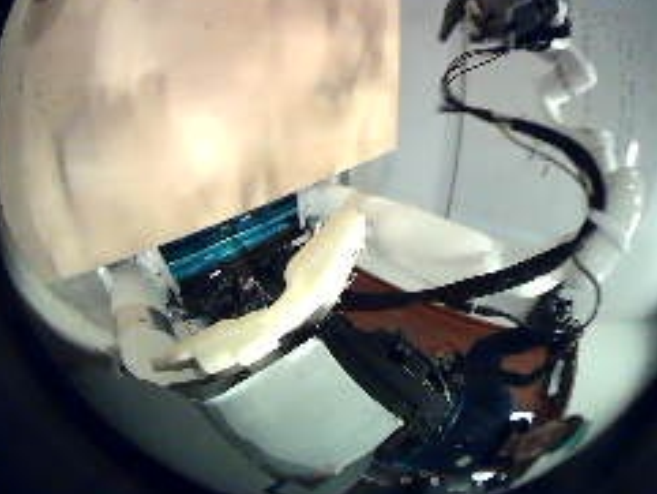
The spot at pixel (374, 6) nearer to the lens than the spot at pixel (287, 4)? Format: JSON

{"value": false}

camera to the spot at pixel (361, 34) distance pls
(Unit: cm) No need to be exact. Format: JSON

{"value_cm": 32}

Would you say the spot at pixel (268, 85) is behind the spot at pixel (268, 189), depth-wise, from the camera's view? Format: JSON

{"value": false}

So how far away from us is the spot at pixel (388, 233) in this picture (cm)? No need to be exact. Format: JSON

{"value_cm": 34}

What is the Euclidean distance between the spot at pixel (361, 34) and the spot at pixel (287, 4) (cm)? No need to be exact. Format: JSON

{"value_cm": 24}

